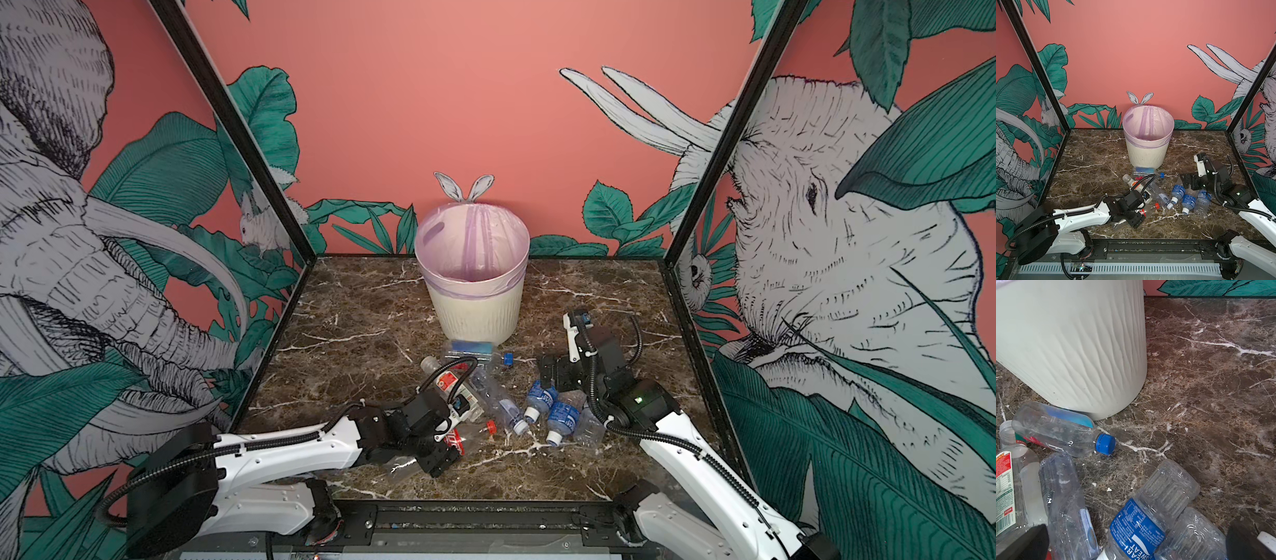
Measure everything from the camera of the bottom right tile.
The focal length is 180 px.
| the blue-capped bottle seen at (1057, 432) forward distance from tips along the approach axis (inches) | 8.0 |
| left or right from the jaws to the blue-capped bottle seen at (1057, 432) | left |
